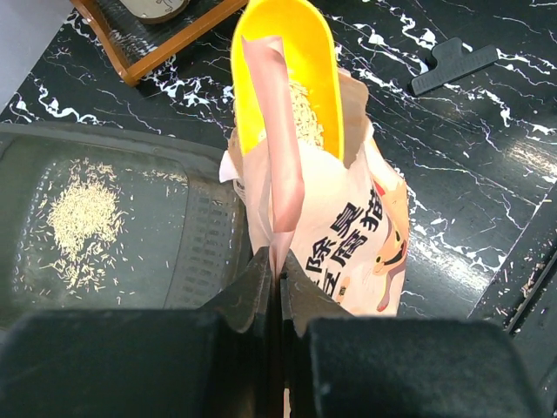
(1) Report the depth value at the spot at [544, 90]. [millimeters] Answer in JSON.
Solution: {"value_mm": 375}
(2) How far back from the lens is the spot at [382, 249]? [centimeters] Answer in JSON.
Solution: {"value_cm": 25.4}
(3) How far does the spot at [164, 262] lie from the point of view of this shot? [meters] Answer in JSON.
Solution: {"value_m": 0.420}
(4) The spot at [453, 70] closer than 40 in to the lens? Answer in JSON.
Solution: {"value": true}
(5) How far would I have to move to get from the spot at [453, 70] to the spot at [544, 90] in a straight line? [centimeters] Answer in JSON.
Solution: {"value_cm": 9.9}
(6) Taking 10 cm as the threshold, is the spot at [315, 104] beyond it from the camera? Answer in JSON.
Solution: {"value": true}
